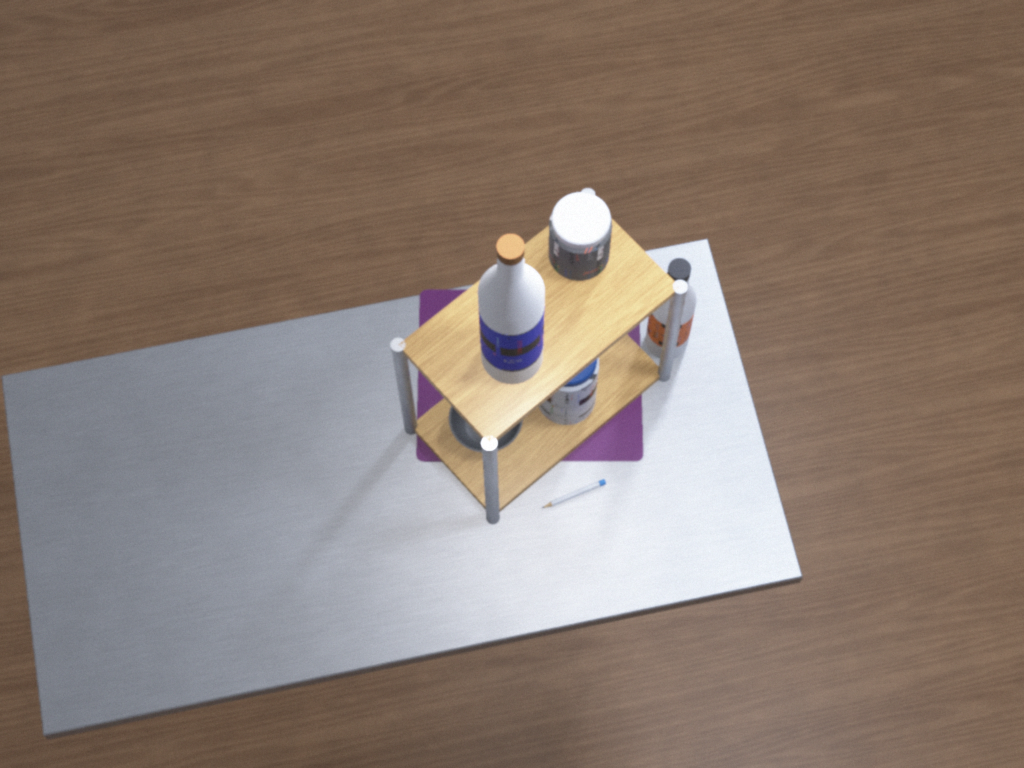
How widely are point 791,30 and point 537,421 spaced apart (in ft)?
5.241

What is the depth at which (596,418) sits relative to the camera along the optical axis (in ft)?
8.328

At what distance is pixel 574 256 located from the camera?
2.241 m

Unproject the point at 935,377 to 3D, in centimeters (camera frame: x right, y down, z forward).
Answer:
(80.6, -1.2, 353.1)

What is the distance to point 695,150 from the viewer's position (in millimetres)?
3718

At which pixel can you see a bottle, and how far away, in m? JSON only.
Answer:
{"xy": [511, 315], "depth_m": 2.079}

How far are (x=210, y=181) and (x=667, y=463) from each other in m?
1.514

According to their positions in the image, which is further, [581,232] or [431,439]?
[431,439]

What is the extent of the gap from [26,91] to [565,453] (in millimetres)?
1784

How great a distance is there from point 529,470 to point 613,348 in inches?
8.43

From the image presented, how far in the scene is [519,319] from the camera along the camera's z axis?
208.4cm

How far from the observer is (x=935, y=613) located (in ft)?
11.015

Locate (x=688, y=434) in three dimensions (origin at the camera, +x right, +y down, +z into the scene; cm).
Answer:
(24.2, 6.9, 254.3)

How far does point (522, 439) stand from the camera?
2527 millimetres

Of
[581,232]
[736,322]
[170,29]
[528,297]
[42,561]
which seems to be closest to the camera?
[528,297]

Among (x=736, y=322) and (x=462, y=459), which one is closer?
(x=462, y=459)

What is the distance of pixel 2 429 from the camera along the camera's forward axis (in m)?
3.501

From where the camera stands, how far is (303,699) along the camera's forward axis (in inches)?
130.10
